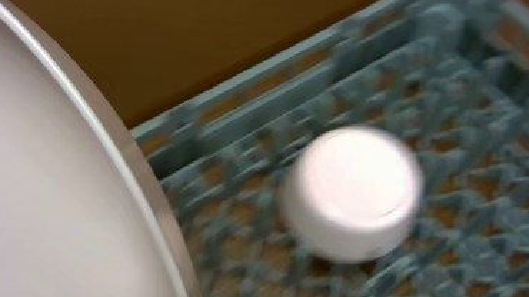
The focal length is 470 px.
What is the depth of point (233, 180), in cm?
46.4
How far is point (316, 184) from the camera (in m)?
0.38
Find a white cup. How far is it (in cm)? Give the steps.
Position in the image: (352, 192)
Edges: (304, 244), (404, 144)
Span in pixels = √((404 - 304)² + (244 - 144)²) = 141 px
True span ≈ 12.0 cm
Depth = focal length · true span / span in pixels = 470 · 12.0 / 141 = 40.0 cm
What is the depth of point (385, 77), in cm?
49.6
